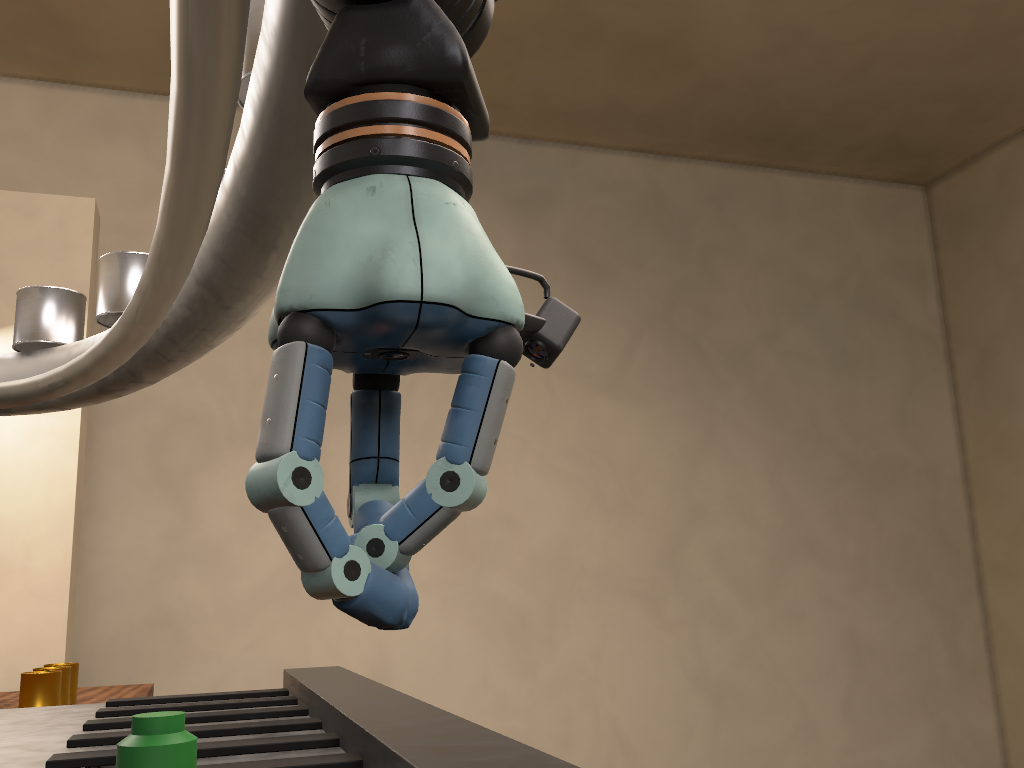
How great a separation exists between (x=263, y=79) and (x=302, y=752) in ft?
2.76

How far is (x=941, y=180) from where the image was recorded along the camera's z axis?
19.097ft

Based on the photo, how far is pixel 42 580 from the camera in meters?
3.35

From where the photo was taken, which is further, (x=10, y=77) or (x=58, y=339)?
(x=10, y=77)

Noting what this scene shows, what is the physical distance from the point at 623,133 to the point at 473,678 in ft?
9.59

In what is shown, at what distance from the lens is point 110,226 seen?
14.355ft

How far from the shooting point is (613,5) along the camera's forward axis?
4007 mm

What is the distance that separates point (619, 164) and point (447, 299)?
5.17 m

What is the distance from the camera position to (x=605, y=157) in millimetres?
5278

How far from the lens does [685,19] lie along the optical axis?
4123 millimetres

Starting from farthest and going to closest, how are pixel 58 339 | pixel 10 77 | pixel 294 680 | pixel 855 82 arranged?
1. pixel 855 82
2. pixel 10 77
3. pixel 294 680
4. pixel 58 339

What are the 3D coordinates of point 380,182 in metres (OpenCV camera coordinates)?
(-0.045, -0.069, 0.326)

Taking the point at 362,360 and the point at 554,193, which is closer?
the point at 362,360

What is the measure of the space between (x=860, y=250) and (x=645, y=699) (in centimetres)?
293.5

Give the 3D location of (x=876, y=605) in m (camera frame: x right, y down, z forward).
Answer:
(1.988, 1.208, 5.177)

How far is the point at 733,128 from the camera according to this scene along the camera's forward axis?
16.779 feet

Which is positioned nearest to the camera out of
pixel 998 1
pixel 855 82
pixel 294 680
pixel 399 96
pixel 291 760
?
pixel 399 96

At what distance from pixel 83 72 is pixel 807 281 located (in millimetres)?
3952

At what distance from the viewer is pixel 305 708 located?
1563 mm

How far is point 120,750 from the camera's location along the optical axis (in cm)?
65.8

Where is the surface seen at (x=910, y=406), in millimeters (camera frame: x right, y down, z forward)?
(2327, 131, 5543)

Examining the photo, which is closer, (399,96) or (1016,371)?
(399,96)

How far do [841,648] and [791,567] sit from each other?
1.648ft
